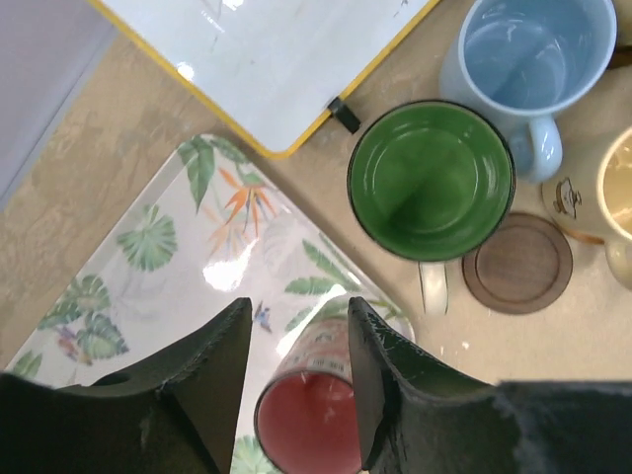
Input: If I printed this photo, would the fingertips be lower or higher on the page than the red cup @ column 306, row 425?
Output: higher
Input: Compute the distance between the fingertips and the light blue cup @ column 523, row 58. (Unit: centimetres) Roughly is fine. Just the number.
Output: 29
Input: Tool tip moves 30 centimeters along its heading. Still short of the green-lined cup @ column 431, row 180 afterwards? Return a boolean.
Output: false
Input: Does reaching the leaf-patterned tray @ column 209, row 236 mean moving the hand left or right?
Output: left
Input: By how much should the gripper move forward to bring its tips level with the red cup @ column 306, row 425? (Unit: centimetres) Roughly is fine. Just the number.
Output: 1
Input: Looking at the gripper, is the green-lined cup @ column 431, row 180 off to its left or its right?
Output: right
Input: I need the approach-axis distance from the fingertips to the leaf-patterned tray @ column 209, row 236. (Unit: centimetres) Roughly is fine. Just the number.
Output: 19
